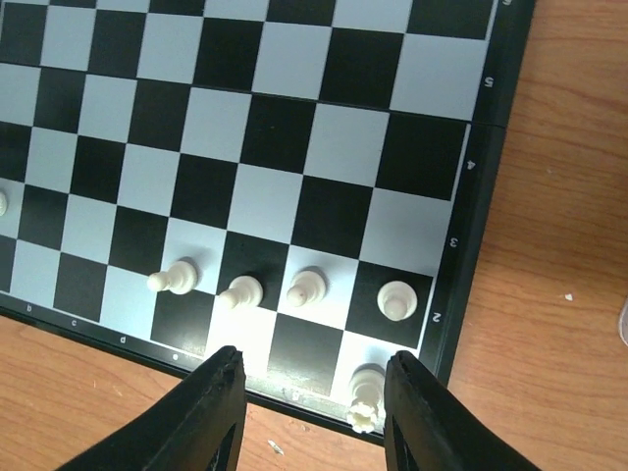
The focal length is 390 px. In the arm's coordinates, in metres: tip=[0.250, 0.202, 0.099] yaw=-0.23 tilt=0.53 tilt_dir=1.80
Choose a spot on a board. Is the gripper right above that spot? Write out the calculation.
Board: pixel (267, 139)
Going straight down, the gripper lands at: (363, 306)
Error right in the picture ~ -0.043 m
Error up in the picture ~ 0.074 m
Picture right, in the arm's axes = (cos(yaw), sin(yaw)) = (cos(-0.23), sin(-0.23)) = (0.974, -0.228)
Picture up, in the arm's axes = (-sin(yaw), cos(yaw)) = (0.228, 0.974)
Move = error right * picture right + error up * picture up = -0.043 * (0.974, -0.228) + 0.074 * (0.228, 0.974) = (-0.025, 0.082) m
Target = tip + move = (0.250, 0.202) + (-0.025, 0.082) = (0.225, 0.284) m
Distance to move = sqrt((-0.025)**2 + 0.082**2) = 0.086 m
Lined up (within 0.02 m)? 0.086 >= 0.02, so no
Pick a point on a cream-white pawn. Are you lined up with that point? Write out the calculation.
Cream-white pawn: pixel (245, 293)
Going straight down, the gripper lands at: (363, 306)
Error right in the picture ~ -0.051 m
Error up in the picture ~ 0.006 m
Picture right, in the arm's axes = (cos(yaw), sin(yaw)) = (cos(-0.23), sin(-0.23)) = (0.974, -0.228)
Picture up, in the arm's axes = (-sin(yaw), cos(yaw)) = (0.228, 0.974)
Move = error right * picture right + error up * picture up = -0.051 * (0.974, -0.228) + 0.006 * (0.228, 0.974) = (-0.048, 0.017) m
Target = tip + move = (0.250, 0.202) + (-0.048, 0.017) = (0.202, 0.219) m
Distance to move = sqrt((-0.048)**2 + 0.017**2) = 0.051 m
Lined up (within 0.02 m)? 0.051 >= 0.02, so no
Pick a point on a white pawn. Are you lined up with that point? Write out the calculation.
White pawn: pixel (180, 279)
Going straight down, the gripper lands at: (363, 306)
Error right in the picture ~ -0.084 m
Error up in the picture ~ 0.011 m
Picture right, in the arm's axes = (cos(yaw), sin(yaw)) = (cos(-0.23), sin(-0.23)) = (0.974, -0.228)
Picture up, in the arm's axes = (-sin(yaw), cos(yaw)) = (0.228, 0.974)
Move = error right * picture right + error up * picture up = -0.084 * (0.974, -0.228) + 0.011 * (0.228, 0.974) = (-0.079, 0.030) m
Target = tip + move = (0.250, 0.202) + (-0.079, 0.030) = (0.171, 0.232) m
Distance to move = sqrt((-0.079)**2 + 0.030**2) = 0.085 m
Lined up (within 0.02 m)? 0.085 >= 0.02, so no
